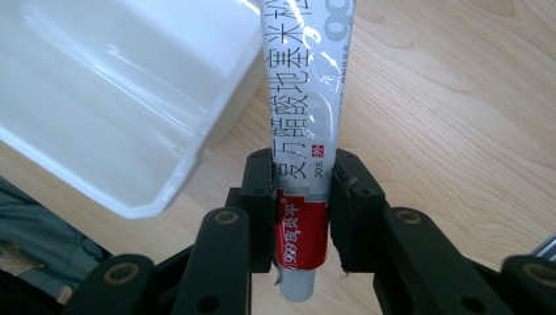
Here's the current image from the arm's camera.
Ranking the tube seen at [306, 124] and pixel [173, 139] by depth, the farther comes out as pixel [173, 139].
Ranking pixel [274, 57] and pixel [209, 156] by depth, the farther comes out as pixel [209, 156].
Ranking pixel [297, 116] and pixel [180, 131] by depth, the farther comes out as pixel [180, 131].
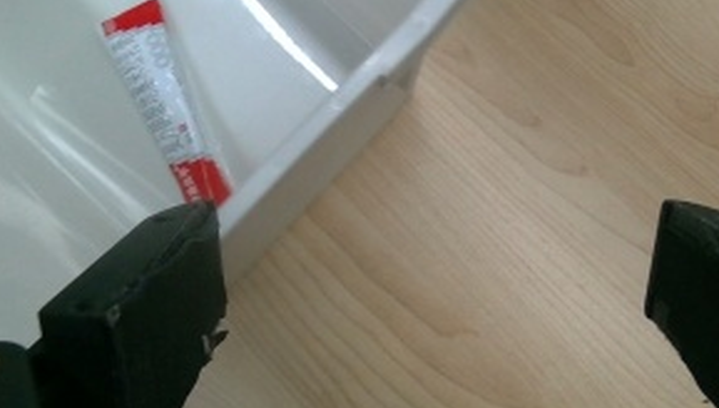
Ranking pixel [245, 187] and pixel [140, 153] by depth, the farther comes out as pixel [140, 153].
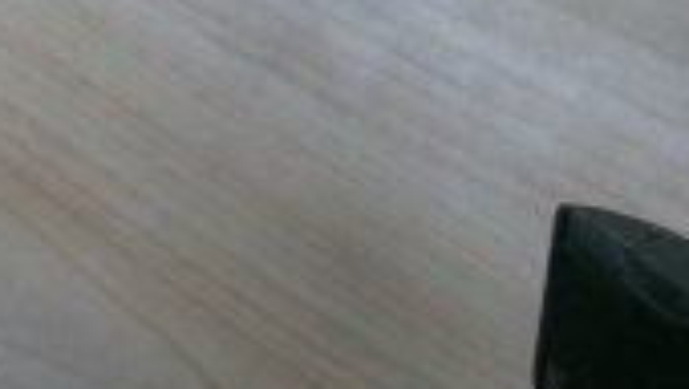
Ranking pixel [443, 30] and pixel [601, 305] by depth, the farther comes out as pixel [443, 30].
